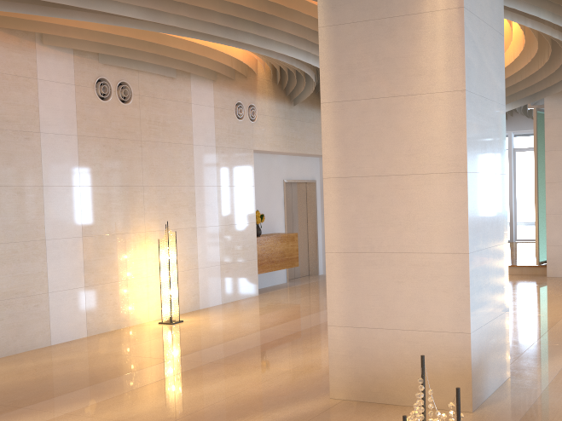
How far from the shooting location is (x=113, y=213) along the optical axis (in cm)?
1049

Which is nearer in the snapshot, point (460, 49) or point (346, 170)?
point (460, 49)

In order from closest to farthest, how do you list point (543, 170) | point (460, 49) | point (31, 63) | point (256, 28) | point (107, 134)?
point (460, 49)
point (256, 28)
point (31, 63)
point (107, 134)
point (543, 170)

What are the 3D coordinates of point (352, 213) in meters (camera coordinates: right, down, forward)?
(0.59, 0.02, 6.23)

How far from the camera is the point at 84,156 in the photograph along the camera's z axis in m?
10.1

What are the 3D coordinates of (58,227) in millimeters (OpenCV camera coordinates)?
(-2751, 223, 9652)

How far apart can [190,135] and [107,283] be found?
2858 millimetres

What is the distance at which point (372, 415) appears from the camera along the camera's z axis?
229 inches

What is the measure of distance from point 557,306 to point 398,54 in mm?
6387

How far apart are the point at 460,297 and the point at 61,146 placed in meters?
5.91

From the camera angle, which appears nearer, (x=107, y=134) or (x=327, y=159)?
(x=327, y=159)

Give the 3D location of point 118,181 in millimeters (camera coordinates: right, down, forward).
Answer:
(-2207, -386, 10602)

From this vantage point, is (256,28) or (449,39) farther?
(256,28)

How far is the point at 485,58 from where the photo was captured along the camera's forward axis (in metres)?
6.21

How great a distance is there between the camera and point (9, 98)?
9089mm

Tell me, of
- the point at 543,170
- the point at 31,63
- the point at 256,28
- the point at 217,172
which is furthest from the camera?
the point at 543,170

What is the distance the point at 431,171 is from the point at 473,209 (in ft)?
1.47

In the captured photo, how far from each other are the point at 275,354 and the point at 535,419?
3.47 m

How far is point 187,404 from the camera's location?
6.43 meters

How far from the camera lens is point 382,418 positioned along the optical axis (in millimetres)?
5717

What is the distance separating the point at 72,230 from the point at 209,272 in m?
2.99

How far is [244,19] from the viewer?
28.0ft

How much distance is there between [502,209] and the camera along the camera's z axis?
21.8 ft
